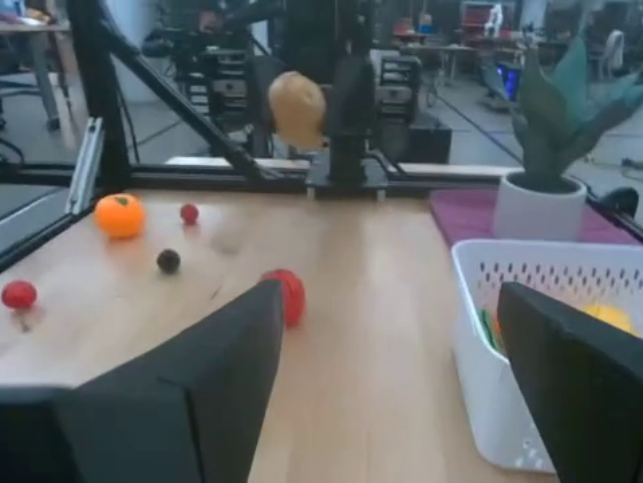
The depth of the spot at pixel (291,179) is 69 centimeters.
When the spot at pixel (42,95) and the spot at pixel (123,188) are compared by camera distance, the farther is the spot at pixel (42,95).
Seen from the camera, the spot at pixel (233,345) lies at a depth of 8 centimeters.
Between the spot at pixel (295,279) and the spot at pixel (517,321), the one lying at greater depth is the spot at pixel (295,279).
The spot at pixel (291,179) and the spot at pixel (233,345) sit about 63 centimeters from each other.
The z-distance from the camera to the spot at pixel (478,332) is 24 centimeters.
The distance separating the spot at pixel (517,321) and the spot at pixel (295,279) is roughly 30 centimeters.
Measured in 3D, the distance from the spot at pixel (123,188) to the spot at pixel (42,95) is 454 centimeters.
